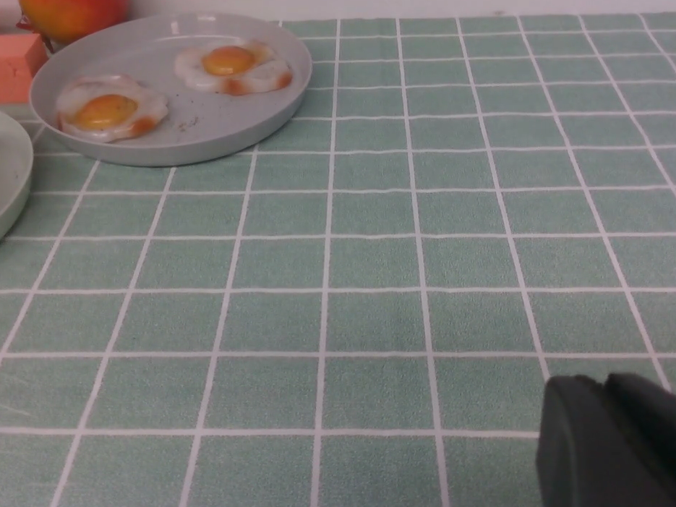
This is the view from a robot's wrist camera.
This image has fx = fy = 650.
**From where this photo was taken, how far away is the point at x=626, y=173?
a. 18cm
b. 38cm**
b.

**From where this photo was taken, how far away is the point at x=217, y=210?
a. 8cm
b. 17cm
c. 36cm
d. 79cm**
c.

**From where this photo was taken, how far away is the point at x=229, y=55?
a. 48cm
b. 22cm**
a.

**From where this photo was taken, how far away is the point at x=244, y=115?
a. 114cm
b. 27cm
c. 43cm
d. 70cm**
c.

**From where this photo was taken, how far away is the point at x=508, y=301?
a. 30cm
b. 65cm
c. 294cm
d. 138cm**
a.

